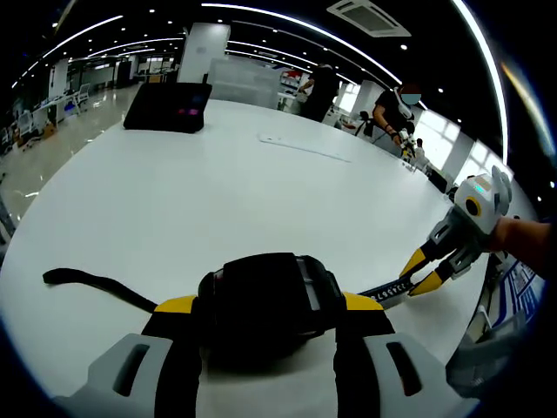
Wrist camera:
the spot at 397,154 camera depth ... 1305 mm
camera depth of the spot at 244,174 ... 306 mm
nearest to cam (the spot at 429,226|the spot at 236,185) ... the spot at 236,185
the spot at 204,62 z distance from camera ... 2916 mm
